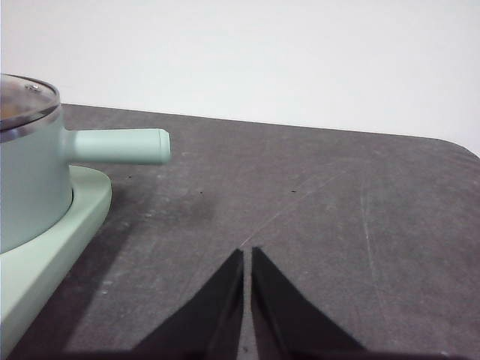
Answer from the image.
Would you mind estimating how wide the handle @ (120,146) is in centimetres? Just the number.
2.9

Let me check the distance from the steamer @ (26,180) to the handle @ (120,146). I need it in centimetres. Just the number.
7.1

